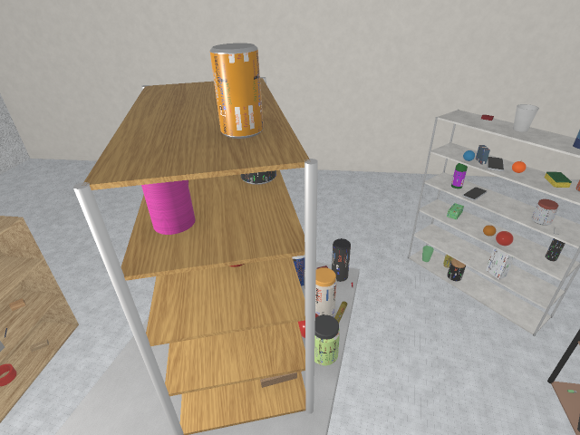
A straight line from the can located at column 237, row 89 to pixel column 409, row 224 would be 2551 millimeters long.
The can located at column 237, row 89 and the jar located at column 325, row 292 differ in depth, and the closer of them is the can.
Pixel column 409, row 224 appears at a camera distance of 2822 millimeters.
